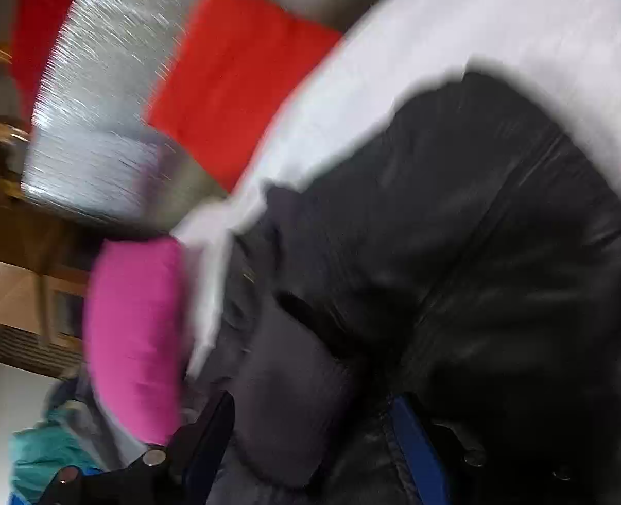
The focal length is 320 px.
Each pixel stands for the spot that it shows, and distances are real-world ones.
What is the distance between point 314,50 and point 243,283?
42.1 cm

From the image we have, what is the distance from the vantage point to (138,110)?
2.251 ft

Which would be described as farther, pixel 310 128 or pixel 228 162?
pixel 228 162

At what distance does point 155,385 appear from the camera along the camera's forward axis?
0.426m

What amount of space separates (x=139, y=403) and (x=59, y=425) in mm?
565

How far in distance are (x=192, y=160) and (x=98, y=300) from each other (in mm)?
475

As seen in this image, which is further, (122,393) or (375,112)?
(122,393)

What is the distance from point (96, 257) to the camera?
845 mm

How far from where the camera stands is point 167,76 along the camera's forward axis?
2.005 feet

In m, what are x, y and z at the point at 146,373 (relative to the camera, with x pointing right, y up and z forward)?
(-0.259, -0.179, 0.422)

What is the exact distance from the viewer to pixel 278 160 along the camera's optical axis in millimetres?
409

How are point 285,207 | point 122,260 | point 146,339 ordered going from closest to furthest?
point 285,207 → point 146,339 → point 122,260

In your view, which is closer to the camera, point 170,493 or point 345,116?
point 170,493

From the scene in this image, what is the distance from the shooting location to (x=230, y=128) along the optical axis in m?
0.573

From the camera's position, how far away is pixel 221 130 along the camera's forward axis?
588 mm

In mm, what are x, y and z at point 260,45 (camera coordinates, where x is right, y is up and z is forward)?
(-89, 394, 498)

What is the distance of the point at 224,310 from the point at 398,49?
348 mm

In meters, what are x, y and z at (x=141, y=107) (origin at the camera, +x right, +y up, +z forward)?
(-0.428, 0.397, 0.683)

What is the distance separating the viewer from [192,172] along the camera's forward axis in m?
0.872

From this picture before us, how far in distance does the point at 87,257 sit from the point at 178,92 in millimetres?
585

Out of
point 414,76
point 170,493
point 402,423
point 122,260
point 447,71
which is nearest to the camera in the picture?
point 170,493

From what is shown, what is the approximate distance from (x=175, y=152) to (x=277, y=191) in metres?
0.637

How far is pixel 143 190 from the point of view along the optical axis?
2.807ft
